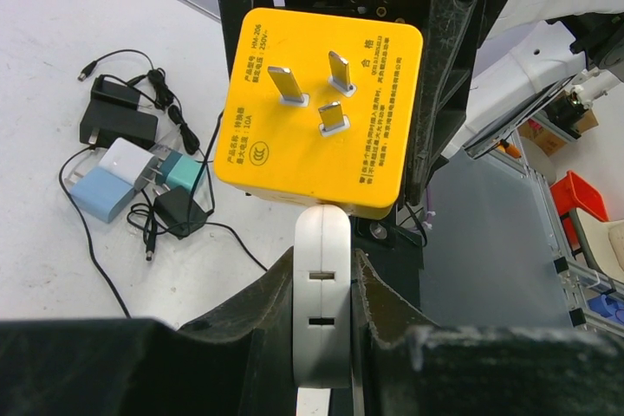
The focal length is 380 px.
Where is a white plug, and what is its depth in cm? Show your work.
Location: (129, 162)
Endpoints: (120, 178), (139, 147)
Size in pixels = √((139 − 120)² + (178 − 147)²) = 36 px
Real size ≈ 4.0 cm
Distance = focal length × real size ÷ size in pixels = 380 × 4.0 ÷ 36 = 42.2 cm
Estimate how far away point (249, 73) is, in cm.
12.0
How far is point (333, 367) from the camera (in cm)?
11.1
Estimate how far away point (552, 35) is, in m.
0.423
